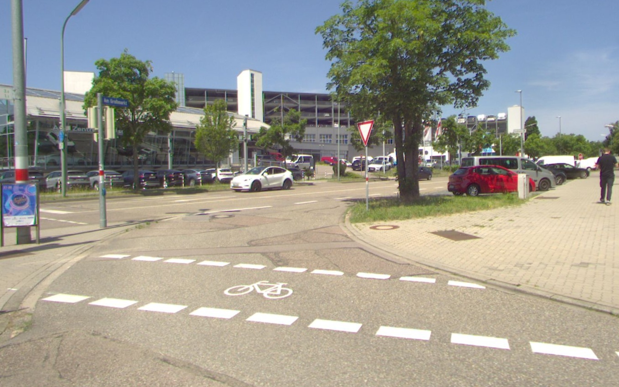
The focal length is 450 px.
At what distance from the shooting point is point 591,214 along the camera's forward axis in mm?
12293

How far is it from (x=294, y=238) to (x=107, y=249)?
3.77 meters

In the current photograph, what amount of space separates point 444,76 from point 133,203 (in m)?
14.6

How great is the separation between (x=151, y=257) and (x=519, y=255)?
6540 mm

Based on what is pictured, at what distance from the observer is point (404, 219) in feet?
42.1

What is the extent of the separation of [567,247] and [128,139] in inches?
1039

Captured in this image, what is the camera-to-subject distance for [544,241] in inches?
344

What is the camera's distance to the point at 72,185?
28808 mm

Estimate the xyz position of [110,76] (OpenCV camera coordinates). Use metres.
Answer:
(-11.67, -6.66, 26.90)

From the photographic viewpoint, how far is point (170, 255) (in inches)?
327

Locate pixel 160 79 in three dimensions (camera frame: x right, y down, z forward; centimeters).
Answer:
(-863, -634, 2627)

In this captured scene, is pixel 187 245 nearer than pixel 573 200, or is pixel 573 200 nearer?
pixel 187 245

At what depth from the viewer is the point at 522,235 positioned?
936 cm

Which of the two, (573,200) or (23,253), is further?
(573,200)

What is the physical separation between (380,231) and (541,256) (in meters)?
4.17

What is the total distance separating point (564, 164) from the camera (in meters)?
54.9

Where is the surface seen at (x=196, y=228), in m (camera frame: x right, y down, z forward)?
(-2.95, 0.87, 12.06)

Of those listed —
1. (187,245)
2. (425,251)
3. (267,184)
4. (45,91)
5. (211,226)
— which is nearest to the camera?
(425,251)

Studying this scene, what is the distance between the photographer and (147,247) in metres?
9.29

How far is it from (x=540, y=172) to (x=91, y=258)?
2206cm

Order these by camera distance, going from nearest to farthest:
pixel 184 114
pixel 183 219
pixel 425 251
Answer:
pixel 425 251 < pixel 183 219 < pixel 184 114

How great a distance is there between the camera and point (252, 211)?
16.3 metres

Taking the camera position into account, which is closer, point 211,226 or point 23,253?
point 23,253
